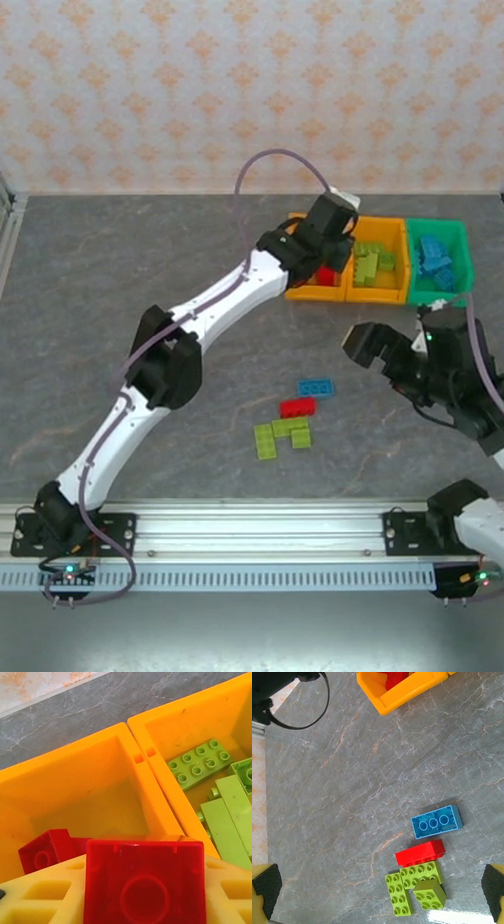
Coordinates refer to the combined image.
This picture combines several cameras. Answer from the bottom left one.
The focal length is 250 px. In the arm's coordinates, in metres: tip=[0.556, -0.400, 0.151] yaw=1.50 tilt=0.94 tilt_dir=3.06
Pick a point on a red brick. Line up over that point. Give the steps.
Red brick: pixel (145, 880)
Where the gripper would land: (144, 865)
Offset right in the image: about 0.001 m
Offset up in the image: about -0.008 m
Image right, in the arm's axes = (cos(yaw), sin(yaw)) = (cos(1.50), sin(1.50)) = (0.071, 0.997)
Image up, in the arm's axes = (-sin(yaw), cos(yaw)) = (-0.997, 0.071)
Move = offset right * image right + offset up * image up = 0.001 * (0.071, 0.997) + (-0.008) * (-0.997, 0.071) = (0.008, 0.000) m
Target = tip + move = (0.556, -0.400) + (0.008, 0.000) = (0.564, -0.400) m
Length of the move = sqrt(0.008^2 + 0.000^2) = 0.008 m
Lined up before the move (within 0.02 m)? 0.008 < 0.02, so yes
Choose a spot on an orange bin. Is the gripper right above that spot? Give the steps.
Orange bin: pixel (68, 773)
Where the gripper would land: (144, 865)
Offset right in the image: about -0.058 m
Offset up in the image: about 0.076 m
Image right, in the arm's axes = (cos(yaw), sin(yaw)) = (cos(1.50), sin(1.50)) = (0.071, 0.997)
Image up, in the arm's axes = (-sin(yaw), cos(yaw)) = (-0.997, 0.071)
Move = offset right * image right + offset up * image up = -0.058 * (0.071, 0.997) + 0.076 * (-0.997, 0.071) = (-0.080, -0.052) m
Target = tip + move = (0.556, -0.400) + (-0.080, -0.052) = (0.476, -0.452) m
Length of the move = sqrt((-0.080)^2 + (-0.052)^2) = 0.095 m
Lined up (within 0.02 m)? 0.095 >= 0.02, so no
